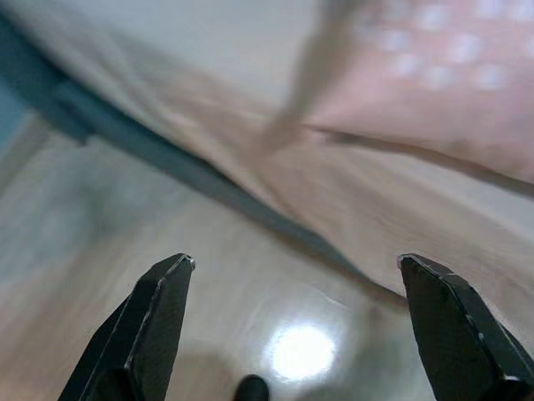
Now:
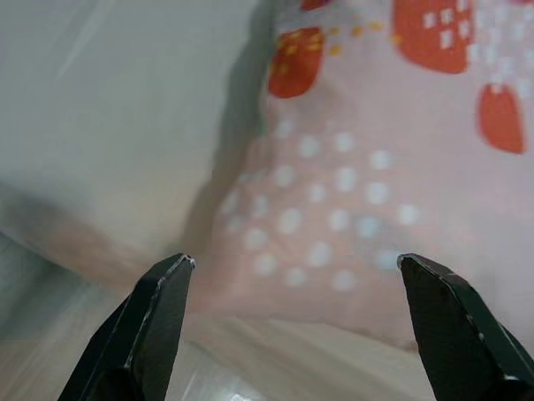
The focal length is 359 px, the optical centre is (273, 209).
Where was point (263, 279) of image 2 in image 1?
[409, 81]
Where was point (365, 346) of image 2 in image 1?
[498, 186]
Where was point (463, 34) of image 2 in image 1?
out of view
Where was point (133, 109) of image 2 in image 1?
out of view
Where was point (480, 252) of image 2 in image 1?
out of view
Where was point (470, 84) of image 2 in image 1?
out of view
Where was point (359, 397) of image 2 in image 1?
[479, 249]
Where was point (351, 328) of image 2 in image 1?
[492, 154]
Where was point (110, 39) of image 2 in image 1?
out of view
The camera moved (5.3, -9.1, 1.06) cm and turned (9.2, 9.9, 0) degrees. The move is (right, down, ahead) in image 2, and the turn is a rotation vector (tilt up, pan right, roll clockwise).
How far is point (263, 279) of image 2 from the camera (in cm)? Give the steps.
In image 1: (409, 81)
Lens distortion: small
Corrected for the turn = (409, 81) rotated by (-9.2, -9.9, 0) degrees = (338, 147)
Disparity in y = 147 - 279 = -132 px
Pixels from centre = 147 - 209 = -62 px
Depth = (focal length * move down - pixels from centre * move ahead) / disparity = (359 * (-9.1) - (-62) * 1.06) / (-132) = (-3266.9 - (-65.72)) / (-132) = -3201.18 / (-132) = 24.3 cm
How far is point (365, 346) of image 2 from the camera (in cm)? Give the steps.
In image 1: (498, 186)
Lens distortion: small
Corrected for the turn = (498, 186) rotated by (-9.2, -9.9, 0) degrees = (420, 243)
Disparity in y = 243 - 346 = -103 px
Pixels from centre = 243 - 209 = 34 px
Depth = (focal length * move down - pixels from centre * move ahead) / disparity = (359 * (-9.1) - 34 * 1.06) / (-103) = (-3266.9 - 36.04) / (-103) = -3302.94 / (-103) = 32.1 cm
